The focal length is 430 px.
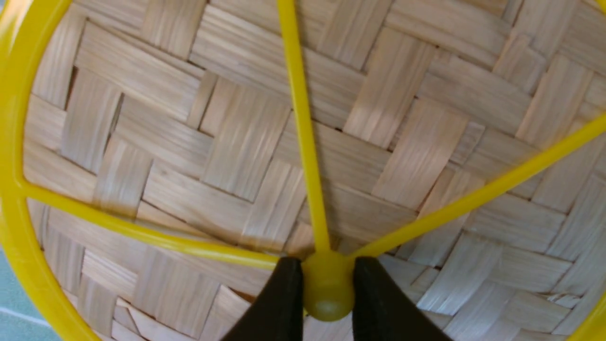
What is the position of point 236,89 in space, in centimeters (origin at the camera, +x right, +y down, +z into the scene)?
(-1.9, -2.3, 11.1)

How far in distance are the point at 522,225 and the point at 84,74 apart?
0.127 metres

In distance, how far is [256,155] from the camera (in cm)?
11.7

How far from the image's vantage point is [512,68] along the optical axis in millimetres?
105

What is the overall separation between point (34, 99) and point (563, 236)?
0.511ft

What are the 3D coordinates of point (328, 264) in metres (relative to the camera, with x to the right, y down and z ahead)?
(0.004, 0.023, 0.113)

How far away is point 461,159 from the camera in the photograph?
11.3 cm

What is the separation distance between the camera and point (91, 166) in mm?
124

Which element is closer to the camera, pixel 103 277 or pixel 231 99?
pixel 231 99

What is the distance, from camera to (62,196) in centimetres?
12.9

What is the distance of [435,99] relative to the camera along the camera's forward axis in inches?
4.25

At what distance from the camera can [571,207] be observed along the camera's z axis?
12.2 cm

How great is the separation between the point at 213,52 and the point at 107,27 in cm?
2.8

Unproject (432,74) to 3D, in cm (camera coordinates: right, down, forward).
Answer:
(3.0, -2.6, 10.6)

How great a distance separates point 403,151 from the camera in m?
0.113

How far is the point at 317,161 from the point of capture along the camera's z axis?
0.380ft

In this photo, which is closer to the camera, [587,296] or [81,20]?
[81,20]

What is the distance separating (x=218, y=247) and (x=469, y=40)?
0.284 feet

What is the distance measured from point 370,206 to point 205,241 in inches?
1.95

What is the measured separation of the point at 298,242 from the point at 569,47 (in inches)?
3.37
